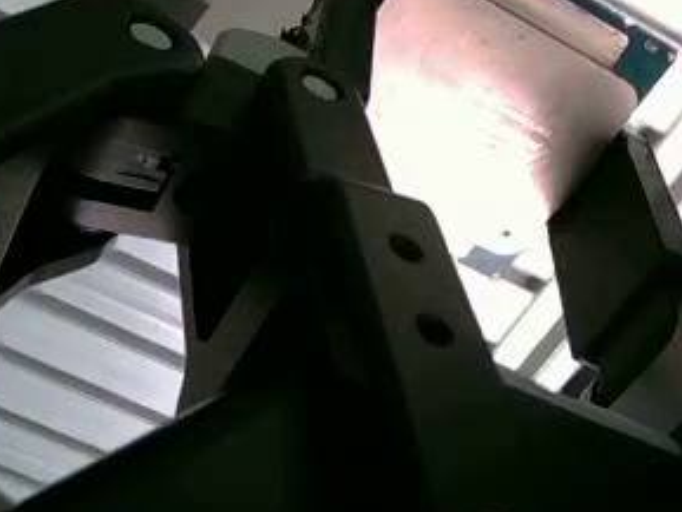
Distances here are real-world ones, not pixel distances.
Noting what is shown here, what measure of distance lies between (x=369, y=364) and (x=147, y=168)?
4.4cm

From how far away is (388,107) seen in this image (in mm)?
147

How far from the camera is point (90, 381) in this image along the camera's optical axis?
0.447 m

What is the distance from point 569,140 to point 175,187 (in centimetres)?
6.8

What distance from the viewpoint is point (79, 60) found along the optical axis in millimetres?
101

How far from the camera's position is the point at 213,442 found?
74 millimetres

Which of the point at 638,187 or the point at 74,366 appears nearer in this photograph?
the point at 638,187

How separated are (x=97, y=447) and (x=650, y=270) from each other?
1.278 feet

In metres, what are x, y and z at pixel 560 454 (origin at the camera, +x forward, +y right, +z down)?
(0.083, 0.019, 0.017)

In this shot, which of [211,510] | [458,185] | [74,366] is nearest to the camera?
[211,510]

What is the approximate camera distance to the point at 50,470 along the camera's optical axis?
48.7cm

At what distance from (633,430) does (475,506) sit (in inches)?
1.29

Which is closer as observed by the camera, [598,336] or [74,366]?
[598,336]

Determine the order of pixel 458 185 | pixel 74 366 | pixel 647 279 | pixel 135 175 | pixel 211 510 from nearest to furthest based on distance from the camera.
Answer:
1. pixel 211 510
2. pixel 135 175
3. pixel 647 279
4. pixel 458 185
5. pixel 74 366

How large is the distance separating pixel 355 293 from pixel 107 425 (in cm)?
40.4

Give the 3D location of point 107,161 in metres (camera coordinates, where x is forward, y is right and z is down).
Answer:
(0.108, -0.026, -0.011)

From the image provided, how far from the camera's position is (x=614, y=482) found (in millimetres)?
84

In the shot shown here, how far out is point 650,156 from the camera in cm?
14.8

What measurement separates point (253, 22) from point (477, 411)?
0.875 ft

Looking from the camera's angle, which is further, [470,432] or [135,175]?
[135,175]

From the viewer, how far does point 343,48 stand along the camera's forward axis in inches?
5.08

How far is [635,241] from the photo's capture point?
0.136m

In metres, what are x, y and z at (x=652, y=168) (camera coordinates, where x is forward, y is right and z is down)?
(0.145, 0.050, -0.014)
